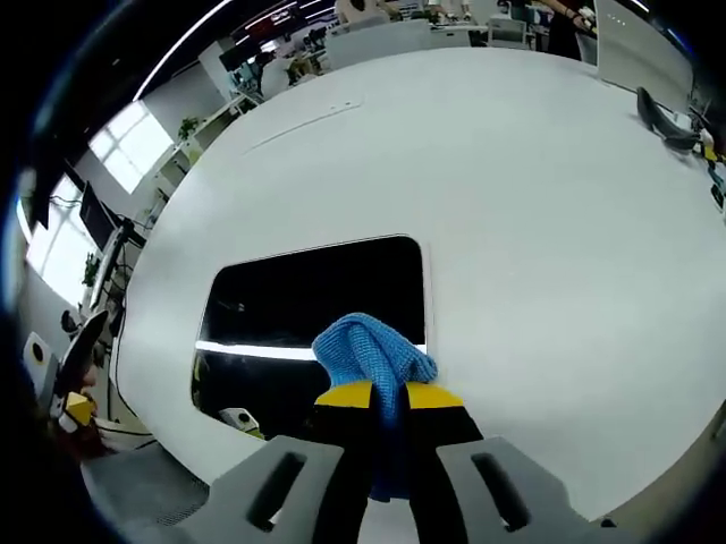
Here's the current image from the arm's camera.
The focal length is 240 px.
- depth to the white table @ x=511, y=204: 0.172 m
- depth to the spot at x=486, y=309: 0.141 m
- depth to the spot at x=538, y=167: 0.184 m
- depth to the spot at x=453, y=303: 0.150 m
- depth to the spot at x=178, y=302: 0.246 m
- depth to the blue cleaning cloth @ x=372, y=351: 0.108 m
